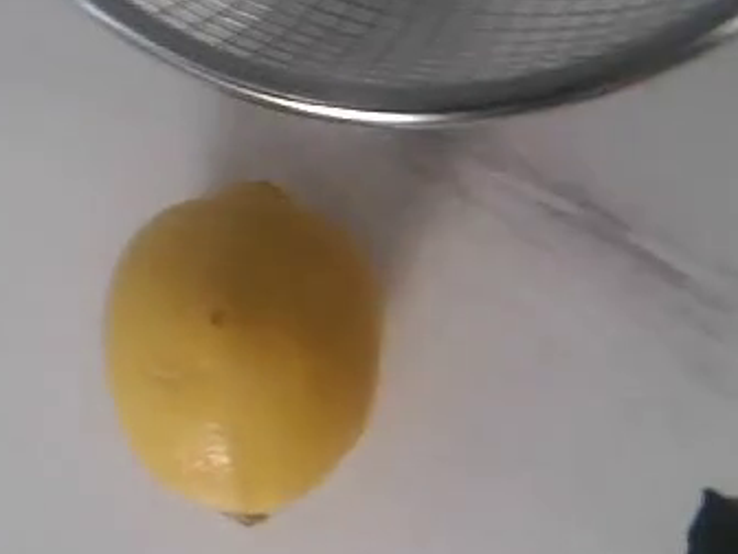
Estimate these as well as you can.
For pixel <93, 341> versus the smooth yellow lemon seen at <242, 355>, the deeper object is pixel <93, 341>.
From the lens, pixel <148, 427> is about 20.2 centimeters away.
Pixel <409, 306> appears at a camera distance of 24.8 centimeters.
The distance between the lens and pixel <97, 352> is 25.8 centimeters.
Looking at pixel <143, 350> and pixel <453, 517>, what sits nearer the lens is pixel <143, 350>.
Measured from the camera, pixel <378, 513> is 24.9 centimeters away.
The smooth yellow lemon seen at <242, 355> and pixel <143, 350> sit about 2.0 centimeters from each other.
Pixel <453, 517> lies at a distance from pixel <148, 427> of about 8.0 centimeters.
